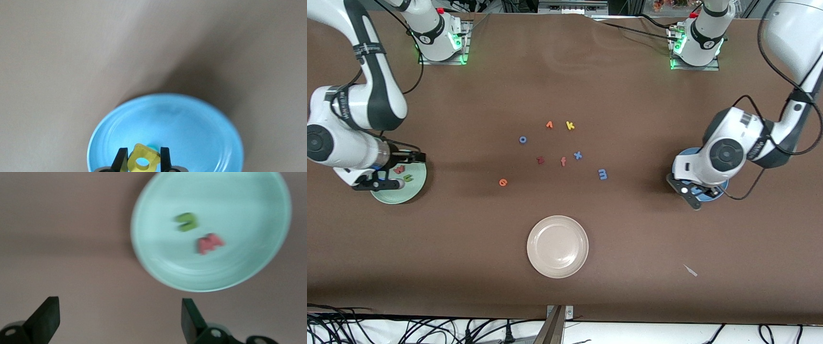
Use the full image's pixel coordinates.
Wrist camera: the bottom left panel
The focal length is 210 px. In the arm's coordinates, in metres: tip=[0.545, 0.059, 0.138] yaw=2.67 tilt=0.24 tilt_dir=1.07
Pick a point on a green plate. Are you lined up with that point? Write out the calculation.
Green plate: pixel (242, 172)
Spot straight below the gripper: (127, 234)
Gap right in the image ≈ 0.143 m
Gap up in the image ≈ 0.087 m
Image right, in the arm's axes = (cos(yaw), sin(yaw)) = (cos(2.67), sin(2.67)) = (-0.891, 0.454)
Image up, in the arm's axes = (-sin(yaw), cos(yaw)) = (-0.454, -0.891)
Move = gap right · image right + gap up · image up = 0.143 · (-0.891, 0.454) + 0.087 · (-0.454, -0.891) = (-0.167, -0.013) m
New position = tip + move = (0.545, 0.059) + (-0.167, -0.013) = (0.378, 0.046) m
Length of the move = √((-0.167)² + (-0.013)²) = 0.168 m
Lined up (within 0.02 m)? 0.168 ≥ 0.02, so no
